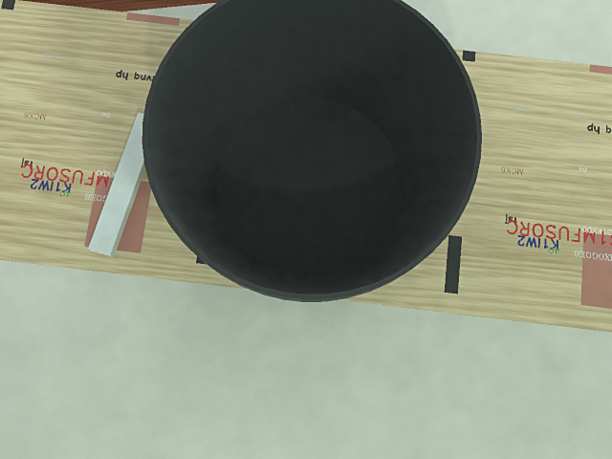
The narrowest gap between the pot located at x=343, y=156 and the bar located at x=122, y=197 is 4.9 cm.
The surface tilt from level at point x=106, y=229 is 0°.
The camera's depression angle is 79°.
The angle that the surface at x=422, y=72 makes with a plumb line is 8°.
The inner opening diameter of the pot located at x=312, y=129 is 20.6 cm.
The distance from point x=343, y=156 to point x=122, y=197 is 18.1 cm.
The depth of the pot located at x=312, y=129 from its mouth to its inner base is 13.0 cm.
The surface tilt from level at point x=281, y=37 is 78°.
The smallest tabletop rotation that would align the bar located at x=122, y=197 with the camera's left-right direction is 73°.
